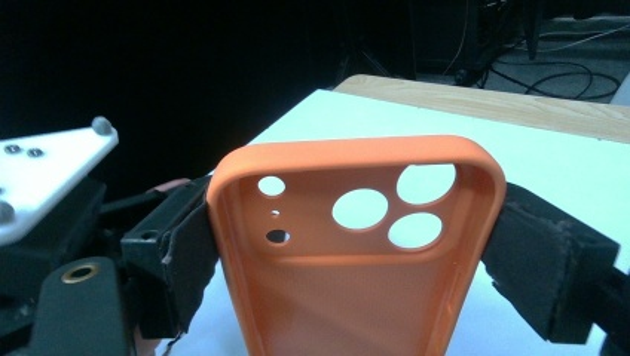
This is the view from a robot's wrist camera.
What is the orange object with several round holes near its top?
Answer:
It is a phone case with cutouts for the cameras.
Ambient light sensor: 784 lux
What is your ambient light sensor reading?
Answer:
784 lux
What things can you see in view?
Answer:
Phone case, gripper jaws, table, white sheet, cables
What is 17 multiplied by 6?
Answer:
102
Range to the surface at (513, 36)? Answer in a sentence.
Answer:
The surface at (513, 36) lies at roughly 1.670 m from the camera.
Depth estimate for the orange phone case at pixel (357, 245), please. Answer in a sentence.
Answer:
The scene depth at the orange phone case at pixel (357, 245) is 0.094 m.
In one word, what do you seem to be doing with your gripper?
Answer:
Grasping
